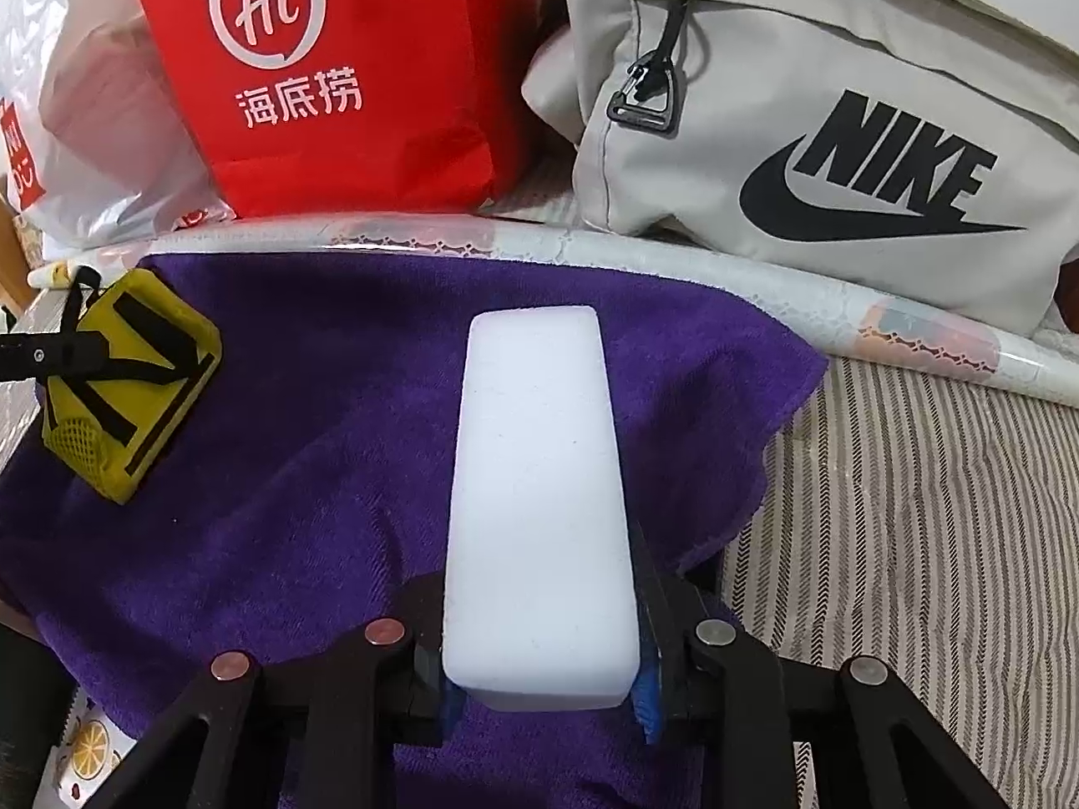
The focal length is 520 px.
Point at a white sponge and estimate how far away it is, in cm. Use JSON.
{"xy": [539, 485], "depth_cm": 9.5}
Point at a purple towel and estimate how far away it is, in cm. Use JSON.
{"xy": [306, 470], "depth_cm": 18.7}
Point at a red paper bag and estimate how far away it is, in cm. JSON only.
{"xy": [339, 37], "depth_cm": 19.8}
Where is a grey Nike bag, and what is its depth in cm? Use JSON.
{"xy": [830, 112], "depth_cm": 15.9}
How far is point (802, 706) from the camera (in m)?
0.06
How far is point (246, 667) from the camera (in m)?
0.06
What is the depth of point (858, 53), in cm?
14.3
